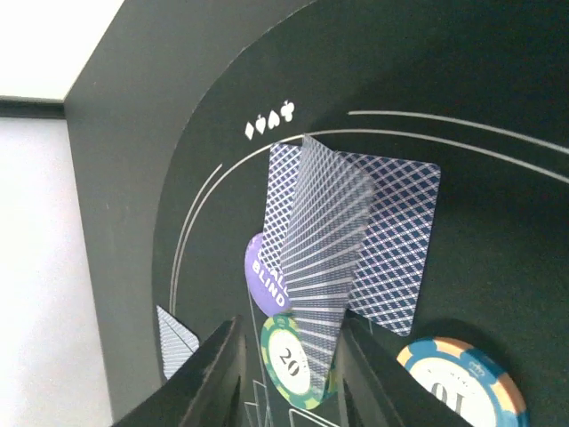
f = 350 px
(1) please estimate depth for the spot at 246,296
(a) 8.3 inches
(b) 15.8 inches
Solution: (a) 8.3 inches
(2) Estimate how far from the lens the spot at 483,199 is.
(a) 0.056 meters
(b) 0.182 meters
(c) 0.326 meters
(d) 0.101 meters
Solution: (d) 0.101 meters
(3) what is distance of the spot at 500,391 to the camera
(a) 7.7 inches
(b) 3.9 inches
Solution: (b) 3.9 inches
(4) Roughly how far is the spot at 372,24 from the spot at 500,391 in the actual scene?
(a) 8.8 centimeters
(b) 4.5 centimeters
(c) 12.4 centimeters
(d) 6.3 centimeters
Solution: (c) 12.4 centimeters
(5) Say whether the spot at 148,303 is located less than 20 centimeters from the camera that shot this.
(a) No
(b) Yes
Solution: (a) No
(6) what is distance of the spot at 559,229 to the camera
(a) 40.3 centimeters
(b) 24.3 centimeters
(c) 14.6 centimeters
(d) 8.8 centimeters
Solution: (d) 8.8 centimeters
